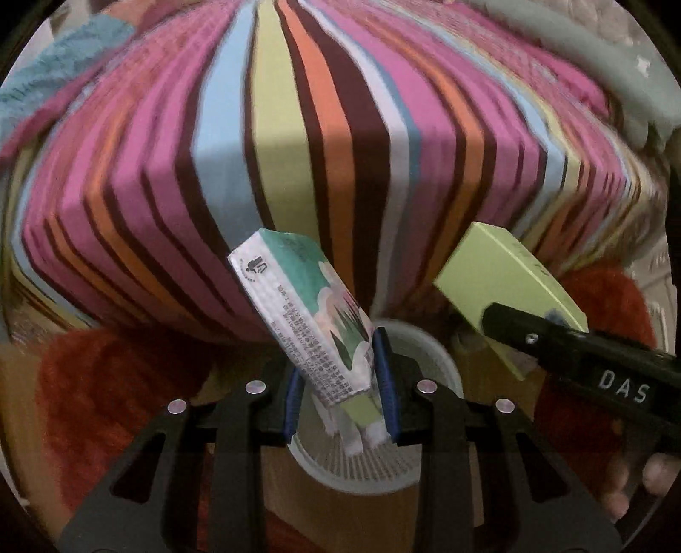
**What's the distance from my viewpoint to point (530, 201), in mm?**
Approximately 188 mm

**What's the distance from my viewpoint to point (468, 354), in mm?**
Approximately 561 mm

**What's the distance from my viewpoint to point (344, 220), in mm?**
Approximately 180 mm

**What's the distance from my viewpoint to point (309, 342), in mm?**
Approximately 88 mm

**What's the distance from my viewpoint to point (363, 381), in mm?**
Approximately 90 mm

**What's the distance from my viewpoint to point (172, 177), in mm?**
Approximately 126 mm

